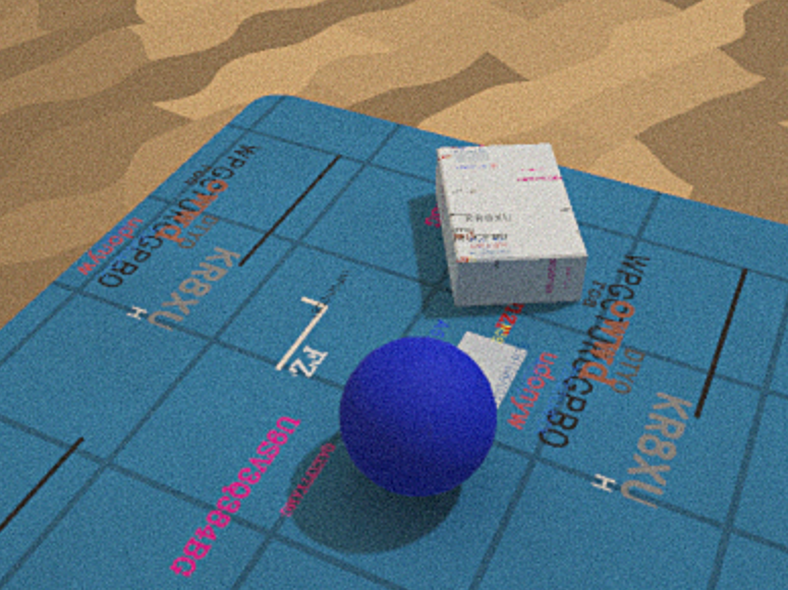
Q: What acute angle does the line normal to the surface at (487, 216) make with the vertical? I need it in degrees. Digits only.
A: 0
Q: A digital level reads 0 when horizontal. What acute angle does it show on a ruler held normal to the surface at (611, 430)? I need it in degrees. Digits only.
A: 90
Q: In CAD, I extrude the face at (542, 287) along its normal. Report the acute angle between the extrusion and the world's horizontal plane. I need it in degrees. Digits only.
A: 0
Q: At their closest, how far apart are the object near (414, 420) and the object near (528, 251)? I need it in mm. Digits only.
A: 45
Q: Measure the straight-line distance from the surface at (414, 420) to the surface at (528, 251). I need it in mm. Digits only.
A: 94
